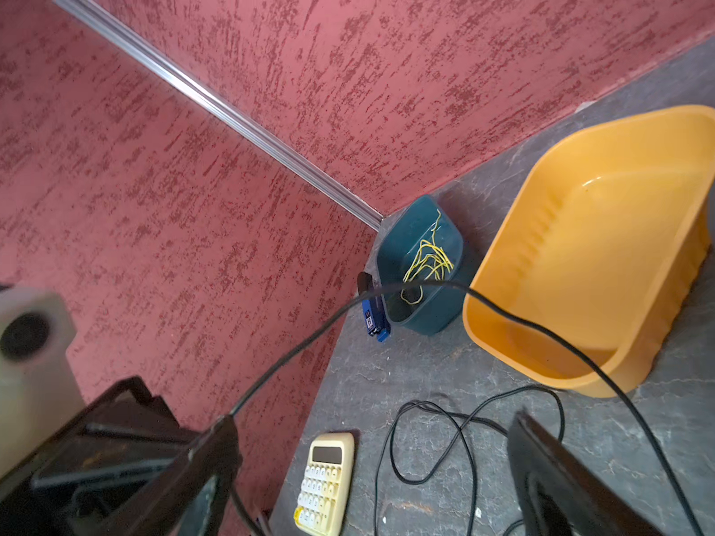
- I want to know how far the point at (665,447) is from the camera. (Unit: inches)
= 8.2
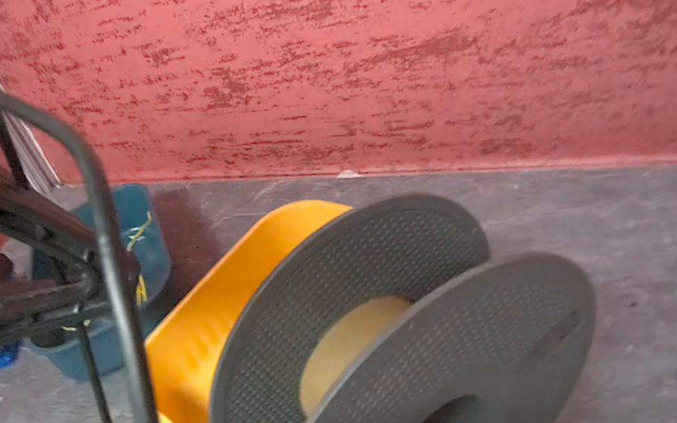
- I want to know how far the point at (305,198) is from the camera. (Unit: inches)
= 24.1
